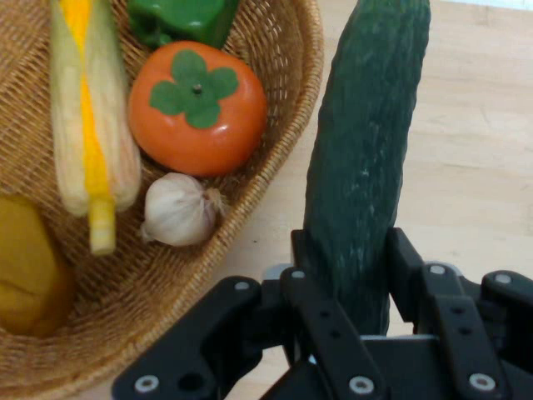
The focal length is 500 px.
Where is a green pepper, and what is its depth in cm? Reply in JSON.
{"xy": [184, 17], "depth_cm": 33.1}
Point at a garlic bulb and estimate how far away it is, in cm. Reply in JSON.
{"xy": [176, 209], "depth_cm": 31.1}
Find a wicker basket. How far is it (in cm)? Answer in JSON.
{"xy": [283, 83], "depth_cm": 36.9}
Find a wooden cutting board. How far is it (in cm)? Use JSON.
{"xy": [483, 150], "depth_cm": 38.7}
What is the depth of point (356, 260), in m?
0.176
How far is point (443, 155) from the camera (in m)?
0.385
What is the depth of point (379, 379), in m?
0.093
